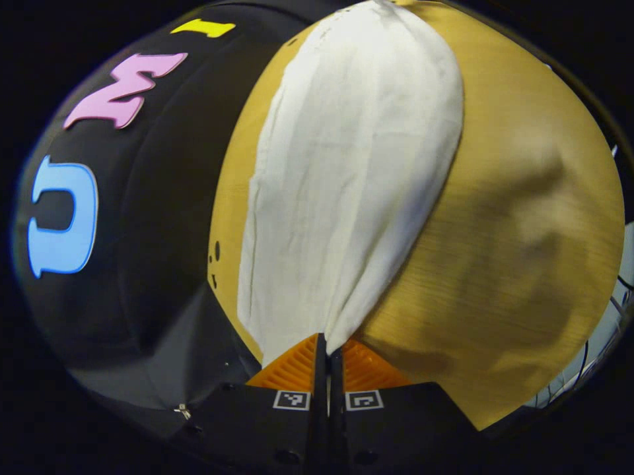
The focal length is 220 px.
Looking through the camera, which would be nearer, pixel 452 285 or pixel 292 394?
pixel 292 394

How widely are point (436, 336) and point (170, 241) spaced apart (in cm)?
67.5

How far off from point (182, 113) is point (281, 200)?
52.6 centimetres

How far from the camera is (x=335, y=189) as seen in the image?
0.573 ft

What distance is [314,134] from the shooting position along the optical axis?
20.4 centimetres

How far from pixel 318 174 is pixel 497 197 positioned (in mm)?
153

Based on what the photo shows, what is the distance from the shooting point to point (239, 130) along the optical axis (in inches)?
20.70

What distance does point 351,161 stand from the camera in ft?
0.54

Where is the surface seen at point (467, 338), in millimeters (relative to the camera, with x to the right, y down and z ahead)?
(85, 66, 85)

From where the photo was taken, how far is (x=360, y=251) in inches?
5.50

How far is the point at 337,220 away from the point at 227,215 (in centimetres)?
39.8

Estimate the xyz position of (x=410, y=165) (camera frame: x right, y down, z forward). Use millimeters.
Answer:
(58, -51, 116)

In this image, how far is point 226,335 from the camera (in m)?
0.59

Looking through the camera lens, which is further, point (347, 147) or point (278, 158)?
point (278, 158)

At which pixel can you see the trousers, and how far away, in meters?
(343, 198), 0.167 meters

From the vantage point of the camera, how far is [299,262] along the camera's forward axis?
0.673ft

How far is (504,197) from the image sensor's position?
7.6 cm

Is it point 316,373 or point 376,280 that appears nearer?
point 316,373
